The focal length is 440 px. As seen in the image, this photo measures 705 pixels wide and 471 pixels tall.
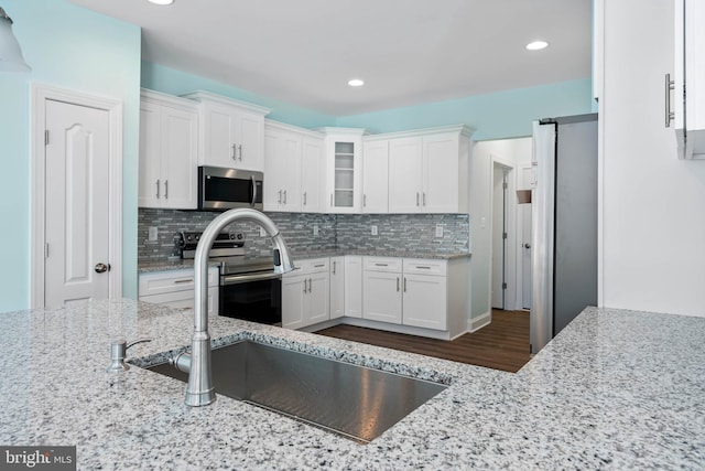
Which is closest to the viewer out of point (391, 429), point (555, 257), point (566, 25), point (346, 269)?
point (391, 429)

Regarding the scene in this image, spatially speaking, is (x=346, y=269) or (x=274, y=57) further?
(x=346, y=269)

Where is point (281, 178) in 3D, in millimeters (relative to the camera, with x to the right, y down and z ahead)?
(-782, -630, 4875)

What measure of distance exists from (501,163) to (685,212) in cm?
457

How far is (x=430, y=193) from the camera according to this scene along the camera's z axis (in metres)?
5.00

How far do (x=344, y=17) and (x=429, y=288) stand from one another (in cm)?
279

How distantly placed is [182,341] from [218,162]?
10.0 feet

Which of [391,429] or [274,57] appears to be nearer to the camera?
[391,429]

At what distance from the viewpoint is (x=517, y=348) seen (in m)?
4.45

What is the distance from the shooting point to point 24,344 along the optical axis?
1.18 m

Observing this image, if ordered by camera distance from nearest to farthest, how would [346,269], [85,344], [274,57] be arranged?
[85,344], [274,57], [346,269]

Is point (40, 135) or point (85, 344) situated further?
point (40, 135)

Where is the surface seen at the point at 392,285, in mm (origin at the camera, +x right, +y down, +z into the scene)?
(450, 555, 4961)

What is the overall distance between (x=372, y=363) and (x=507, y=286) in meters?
5.77

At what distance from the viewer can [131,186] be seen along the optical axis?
3.24 metres

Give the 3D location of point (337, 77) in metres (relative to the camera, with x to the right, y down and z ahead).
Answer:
(-0.15, -1.55, 4.36)

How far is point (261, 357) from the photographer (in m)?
1.39

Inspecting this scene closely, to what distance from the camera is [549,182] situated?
2367 millimetres

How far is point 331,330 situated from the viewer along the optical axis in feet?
16.8

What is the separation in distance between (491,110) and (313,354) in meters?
4.35

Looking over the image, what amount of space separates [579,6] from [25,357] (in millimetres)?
3396

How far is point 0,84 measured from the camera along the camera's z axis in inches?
101

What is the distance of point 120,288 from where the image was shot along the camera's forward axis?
3170 mm
